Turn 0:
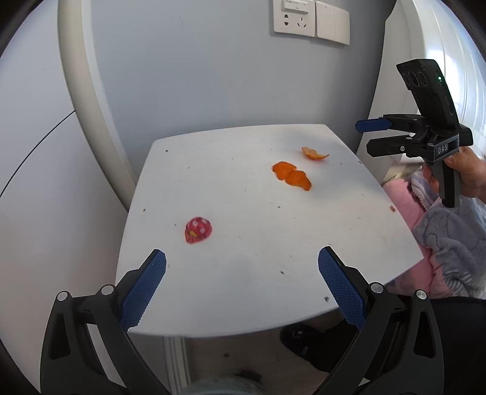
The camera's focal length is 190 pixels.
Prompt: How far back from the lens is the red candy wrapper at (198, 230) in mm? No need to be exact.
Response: about 194 millimetres

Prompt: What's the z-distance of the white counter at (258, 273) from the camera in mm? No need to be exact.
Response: about 168 millimetres

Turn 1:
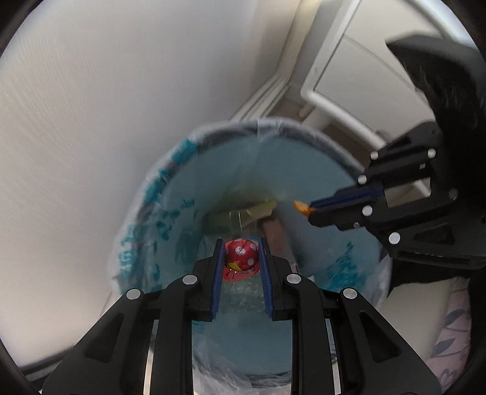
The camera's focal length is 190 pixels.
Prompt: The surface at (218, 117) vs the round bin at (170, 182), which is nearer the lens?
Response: the round bin at (170, 182)

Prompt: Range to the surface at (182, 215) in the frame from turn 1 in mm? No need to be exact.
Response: about 193 millimetres

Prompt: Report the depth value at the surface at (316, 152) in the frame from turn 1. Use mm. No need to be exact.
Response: about 185 millimetres

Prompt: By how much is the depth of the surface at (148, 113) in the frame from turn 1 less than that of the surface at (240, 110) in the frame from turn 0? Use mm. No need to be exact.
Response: 190 millimetres

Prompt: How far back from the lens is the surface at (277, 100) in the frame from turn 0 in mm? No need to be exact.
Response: about 336 millimetres

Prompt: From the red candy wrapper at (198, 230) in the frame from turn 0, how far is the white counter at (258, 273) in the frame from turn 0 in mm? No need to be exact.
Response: about 78 millimetres

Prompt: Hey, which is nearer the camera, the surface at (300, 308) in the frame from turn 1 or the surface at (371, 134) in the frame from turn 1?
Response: the surface at (300, 308) in the frame from turn 1

